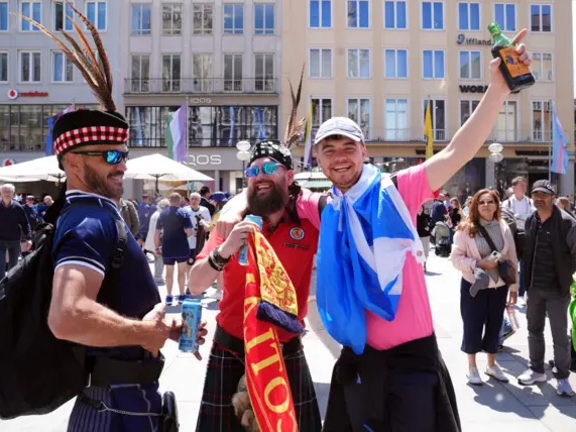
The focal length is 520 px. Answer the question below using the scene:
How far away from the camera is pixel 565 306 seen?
508 cm

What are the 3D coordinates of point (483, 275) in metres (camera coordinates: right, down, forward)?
(1.95, 0.59, 5.14)

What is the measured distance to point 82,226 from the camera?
1820 millimetres

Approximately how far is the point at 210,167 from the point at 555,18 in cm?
2313

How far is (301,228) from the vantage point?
2.80 m

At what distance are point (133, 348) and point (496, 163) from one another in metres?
32.1

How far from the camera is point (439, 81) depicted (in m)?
31.6

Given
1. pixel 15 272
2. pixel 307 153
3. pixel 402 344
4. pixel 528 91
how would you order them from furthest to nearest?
1. pixel 528 91
2. pixel 307 153
3. pixel 402 344
4. pixel 15 272

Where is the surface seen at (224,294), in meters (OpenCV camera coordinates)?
(-0.34, 0.42, 2.80)

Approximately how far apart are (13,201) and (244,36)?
25.0 m

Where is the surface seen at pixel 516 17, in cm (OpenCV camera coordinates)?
(1414, -1224, 3177)

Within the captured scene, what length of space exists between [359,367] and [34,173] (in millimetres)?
9700

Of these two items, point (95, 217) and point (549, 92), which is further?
point (549, 92)

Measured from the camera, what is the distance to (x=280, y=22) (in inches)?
1270

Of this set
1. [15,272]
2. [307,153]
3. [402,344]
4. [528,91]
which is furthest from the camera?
[528,91]

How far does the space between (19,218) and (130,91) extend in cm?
2414

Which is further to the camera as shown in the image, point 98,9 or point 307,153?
point 98,9

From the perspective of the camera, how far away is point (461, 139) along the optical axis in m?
2.21

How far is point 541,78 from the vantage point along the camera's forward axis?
104ft

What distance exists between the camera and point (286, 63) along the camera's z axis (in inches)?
1266

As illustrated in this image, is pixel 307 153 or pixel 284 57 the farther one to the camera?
pixel 284 57

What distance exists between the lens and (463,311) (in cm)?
538

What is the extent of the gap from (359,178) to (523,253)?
172 inches
